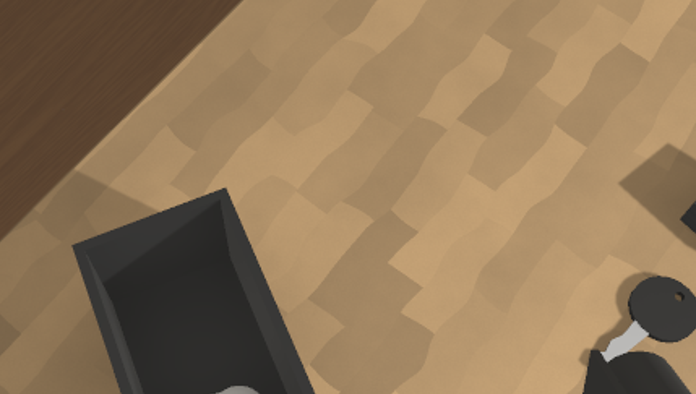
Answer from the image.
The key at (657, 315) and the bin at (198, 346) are 7 in apart.
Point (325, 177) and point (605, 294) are 5 in apart.
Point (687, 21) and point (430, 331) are 8 in apart.
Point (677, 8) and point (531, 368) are 8 in apart.
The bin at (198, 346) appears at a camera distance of 15 in.
